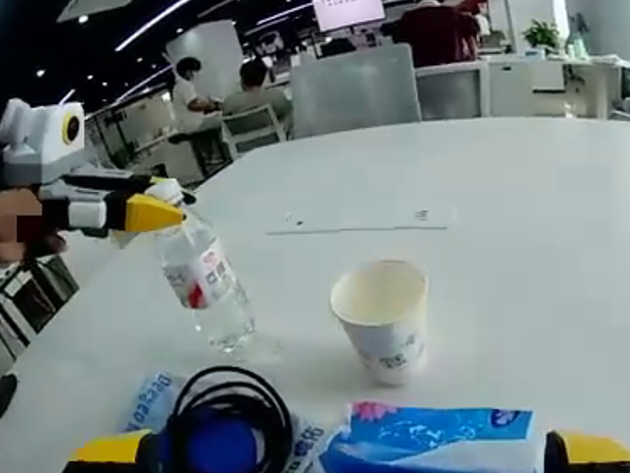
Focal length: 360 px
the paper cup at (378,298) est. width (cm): 6.0
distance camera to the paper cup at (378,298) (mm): 283
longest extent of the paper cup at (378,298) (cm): 9.7
